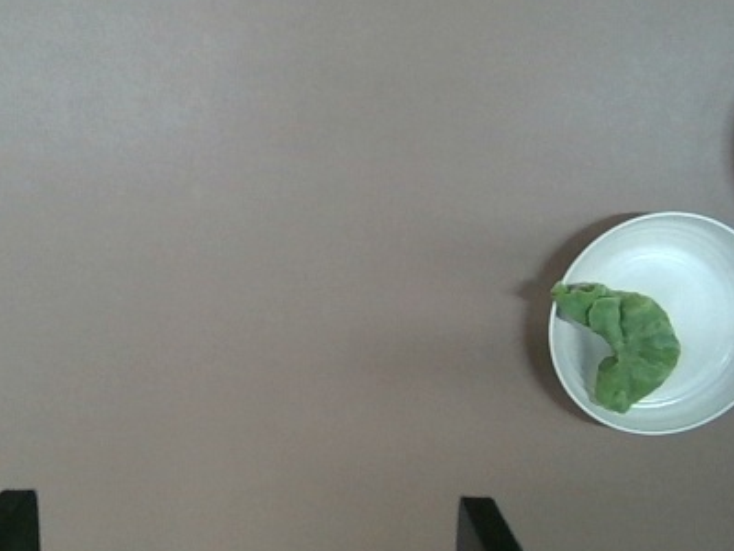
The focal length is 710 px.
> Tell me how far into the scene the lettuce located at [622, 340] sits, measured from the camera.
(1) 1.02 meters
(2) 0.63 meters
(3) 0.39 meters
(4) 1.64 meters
2
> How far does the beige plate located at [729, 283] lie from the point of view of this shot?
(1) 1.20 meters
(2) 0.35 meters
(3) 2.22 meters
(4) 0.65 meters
4
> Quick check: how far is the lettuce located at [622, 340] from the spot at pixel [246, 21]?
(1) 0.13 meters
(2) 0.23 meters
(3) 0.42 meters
3
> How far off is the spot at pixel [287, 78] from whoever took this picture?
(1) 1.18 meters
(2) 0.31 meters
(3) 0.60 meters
3
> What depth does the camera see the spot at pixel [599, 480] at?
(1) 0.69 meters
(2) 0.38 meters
1
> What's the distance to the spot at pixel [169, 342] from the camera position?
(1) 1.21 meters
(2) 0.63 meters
2
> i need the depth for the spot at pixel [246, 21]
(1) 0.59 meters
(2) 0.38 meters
1
